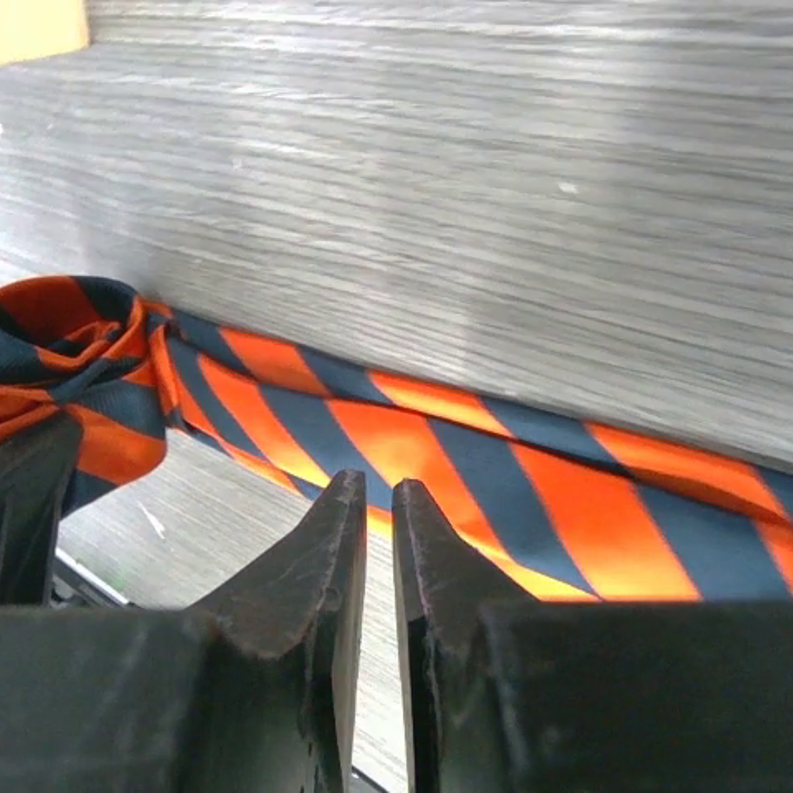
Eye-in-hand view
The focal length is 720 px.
### How far is the cloth seen at (612, 512) laterally from where the fingertips are?
5.2 cm right

### What's the camera depth reading for the cloth seen at (612, 512)?
15.8 cm

